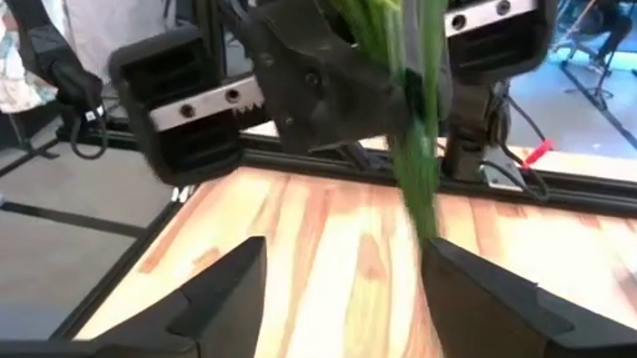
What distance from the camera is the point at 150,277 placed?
41.4 centimetres

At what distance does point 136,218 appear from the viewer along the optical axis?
1.854m

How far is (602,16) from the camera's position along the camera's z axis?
3.657m

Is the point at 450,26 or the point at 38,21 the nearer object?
the point at 450,26

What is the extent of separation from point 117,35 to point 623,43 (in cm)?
448.5

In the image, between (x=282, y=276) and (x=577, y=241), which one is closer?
(x=282, y=276)

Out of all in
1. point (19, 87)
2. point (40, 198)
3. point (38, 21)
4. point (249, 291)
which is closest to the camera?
point (249, 291)

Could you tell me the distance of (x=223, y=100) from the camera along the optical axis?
170mm

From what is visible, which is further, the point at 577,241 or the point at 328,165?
the point at 328,165

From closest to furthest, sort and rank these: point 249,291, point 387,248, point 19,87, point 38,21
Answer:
point 249,291 → point 387,248 → point 38,21 → point 19,87

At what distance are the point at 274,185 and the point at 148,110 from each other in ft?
1.353

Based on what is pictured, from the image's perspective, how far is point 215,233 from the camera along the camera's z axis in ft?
1.569

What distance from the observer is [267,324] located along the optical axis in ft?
1.217

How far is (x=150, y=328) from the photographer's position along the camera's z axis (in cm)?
5.9

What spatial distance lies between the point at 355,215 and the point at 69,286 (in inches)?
56.04

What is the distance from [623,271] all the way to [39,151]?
2783mm

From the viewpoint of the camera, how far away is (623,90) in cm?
363.1

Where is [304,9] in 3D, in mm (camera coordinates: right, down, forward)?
(-5, -60, 144)

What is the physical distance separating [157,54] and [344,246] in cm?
35.1

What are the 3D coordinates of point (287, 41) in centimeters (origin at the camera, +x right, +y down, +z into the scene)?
(-1.1, -4.8, 14.1)

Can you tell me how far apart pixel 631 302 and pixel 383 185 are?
0.312 metres

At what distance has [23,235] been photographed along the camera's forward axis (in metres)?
1.727

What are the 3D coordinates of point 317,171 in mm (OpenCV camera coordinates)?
(-2, -11, 599)
